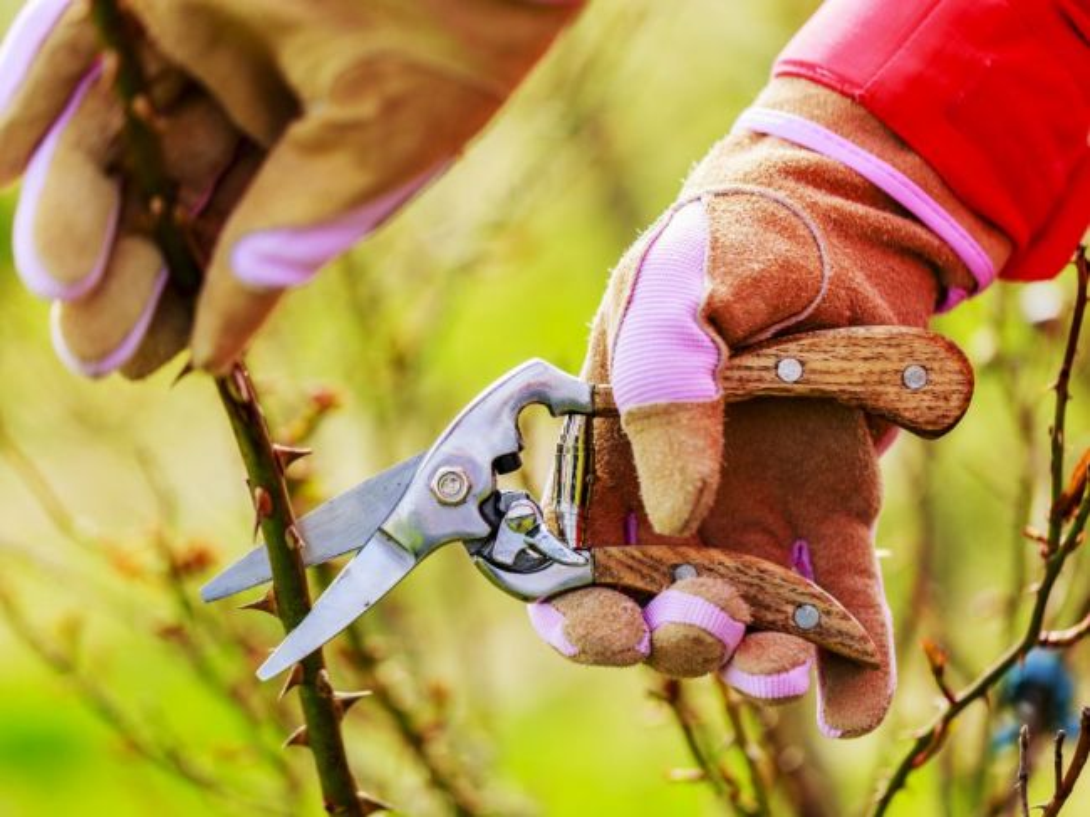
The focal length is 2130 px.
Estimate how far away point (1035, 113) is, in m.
0.552
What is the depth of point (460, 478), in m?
0.524
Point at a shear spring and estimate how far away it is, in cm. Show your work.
Pixel: (572, 478)
Opposite edges: (569, 544), (576, 415)
Apparent span = sqrt((576 - 569)^2 + (544 - 415)^2) = 129 px
Actual span: about 3.2 cm
Distance from the camera = focal length * actual span / apparent span = 2130 * 3.2 / 129 = 52.8 cm
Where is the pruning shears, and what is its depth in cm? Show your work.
Pixel: (570, 562)
Opposite edges: (208, 589), (966, 401)
Apparent span = sqrt((966 - 208)^2 + (589 - 401)^2) = 781 px
Actual span: about 19.2 cm
Distance from the camera = focal length * actual span / apparent span = 2130 * 19.2 / 781 = 52.4 cm
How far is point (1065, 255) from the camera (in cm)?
57.0
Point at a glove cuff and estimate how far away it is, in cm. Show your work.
Pixel: (882, 170)
Opposite edges: (772, 83), (1000, 267)
Apparent span = sqrt((1000 - 772)^2 + (267 - 83)^2) = 293 px
Actual span: about 7.5 cm
Distance from the camera = focal length * actual span / apparent span = 2130 * 7.5 / 293 = 54.5 cm
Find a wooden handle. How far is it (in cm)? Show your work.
Pixel: (852, 376)
Opposite edges: (597, 386), (970, 376)
Apparent span = sqrt((970 - 597)^2 + (386 - 376)^2) = 373 px
Actual span: about 9.1 cm
Distance from the camera = focal length * actual span / apparent span = 2130 * 9.1 / 373 = 52.0 cm
